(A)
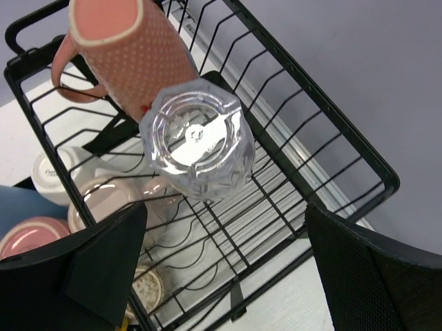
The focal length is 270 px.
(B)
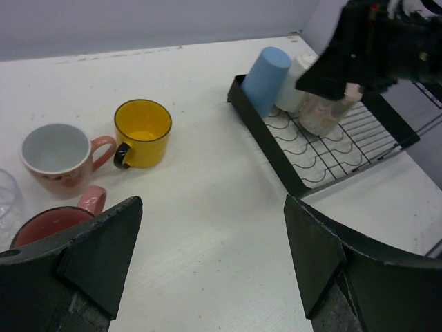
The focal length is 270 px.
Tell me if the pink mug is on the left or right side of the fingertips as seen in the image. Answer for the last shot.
left
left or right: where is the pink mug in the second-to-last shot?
left
